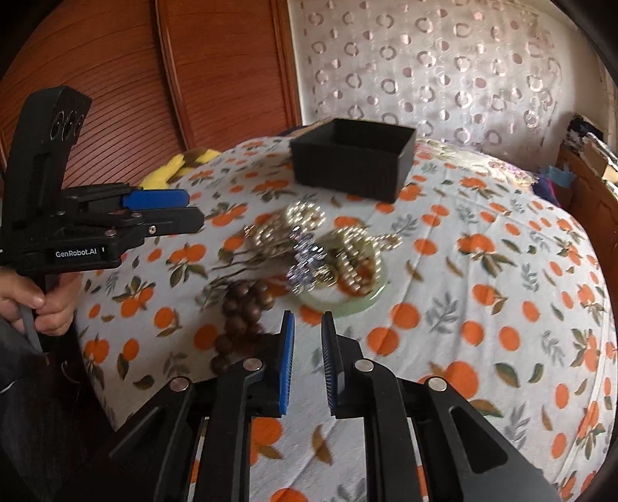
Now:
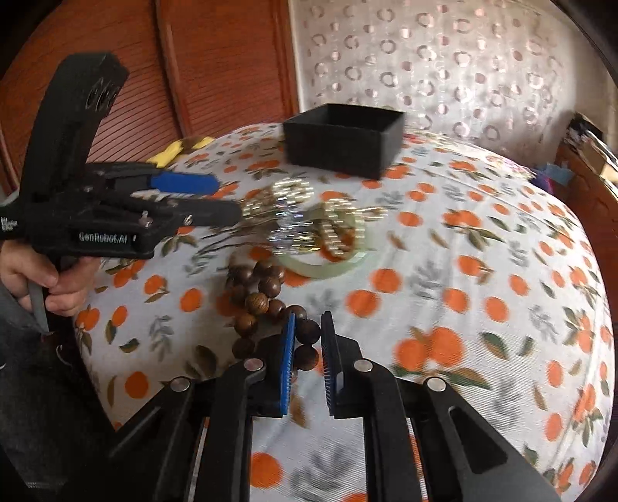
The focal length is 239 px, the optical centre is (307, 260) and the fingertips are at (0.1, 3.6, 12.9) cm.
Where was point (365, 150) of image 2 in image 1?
[378, 173]
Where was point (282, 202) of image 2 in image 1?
[296, 232]
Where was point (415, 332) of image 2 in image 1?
[433, 368]
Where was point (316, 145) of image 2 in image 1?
[327, 166]
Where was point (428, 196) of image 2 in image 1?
[441, 220]
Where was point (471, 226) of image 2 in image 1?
[484, 251]
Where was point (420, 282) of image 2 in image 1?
[437, 315]
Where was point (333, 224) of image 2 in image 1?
[350, 256]
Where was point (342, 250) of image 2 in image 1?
[359, 283]
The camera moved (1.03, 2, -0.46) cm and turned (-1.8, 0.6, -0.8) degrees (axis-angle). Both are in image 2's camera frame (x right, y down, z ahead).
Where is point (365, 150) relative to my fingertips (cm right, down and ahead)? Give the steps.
Match in image 1: (378, 173)
Lens distortion: too large to triangulate
Depth by eye ~ 22.3 cm
Right of the camera ~ 6.0 cm
Down from the camera ~ -11.4 cm
From the fingertips = (right, down, depth) - fingertips = (6.0, -11.4, 22.3) - (0.1, 3.6, 12.9) = (5.9, -15.0, 9.4) cm
Between the fingers? no
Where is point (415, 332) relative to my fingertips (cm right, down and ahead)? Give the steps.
Match in image 1: (433, 368)
Lens distortion: too large to triangulate
Depth by eye ~ 12.8 cm
Right of the camera ~ 6.5 cm
Down from the camera ~ 4.3 cm
From the fingertips = (right, down, depth) - fingertips = (6.5, 4.3, 12.8) - (0.1, 3.6, 12.9) = (6.4, 0.7, -0.1) cm
Between the fingers? no
